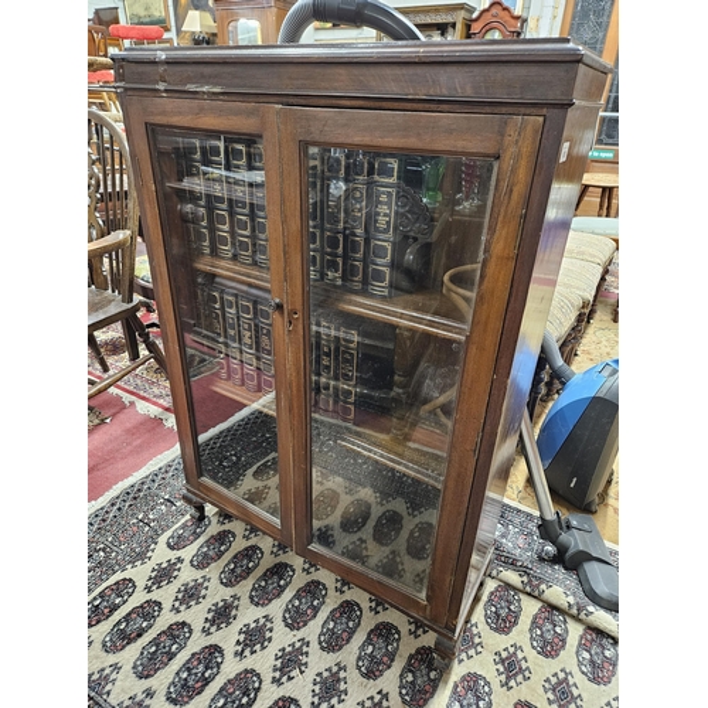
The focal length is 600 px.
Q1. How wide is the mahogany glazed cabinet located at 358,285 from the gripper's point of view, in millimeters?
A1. 764 mm.

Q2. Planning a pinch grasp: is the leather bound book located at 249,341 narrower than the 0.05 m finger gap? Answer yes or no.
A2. Yes.

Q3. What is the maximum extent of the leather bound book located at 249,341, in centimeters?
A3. 23.4 cm.

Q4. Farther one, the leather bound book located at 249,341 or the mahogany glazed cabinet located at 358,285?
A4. The leather bound book.

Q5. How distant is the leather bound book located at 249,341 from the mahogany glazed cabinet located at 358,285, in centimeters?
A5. 36.5 cm.

